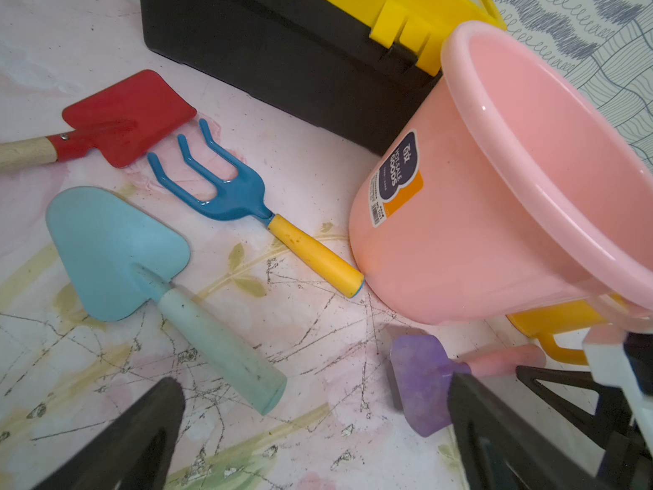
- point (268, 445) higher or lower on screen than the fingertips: Lower.
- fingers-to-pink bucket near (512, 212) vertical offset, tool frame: Up: 1.2 inches.
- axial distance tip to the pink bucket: 2.9 inches.
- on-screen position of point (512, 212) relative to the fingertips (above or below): Above.
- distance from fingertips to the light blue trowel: 7.2 inches.
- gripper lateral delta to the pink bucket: Right: 4.0 inches.
